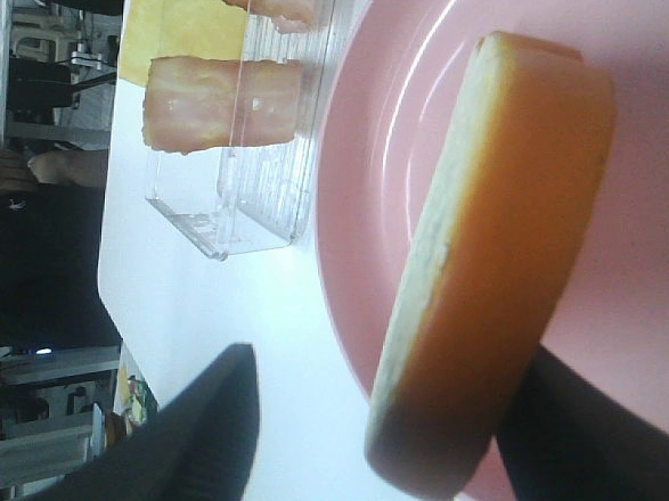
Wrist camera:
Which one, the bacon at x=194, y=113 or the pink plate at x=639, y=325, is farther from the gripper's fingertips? The bacon.
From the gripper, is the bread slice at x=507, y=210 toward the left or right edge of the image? Right.
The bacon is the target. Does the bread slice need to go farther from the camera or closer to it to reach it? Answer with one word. Farther.
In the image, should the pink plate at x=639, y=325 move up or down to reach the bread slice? Up.
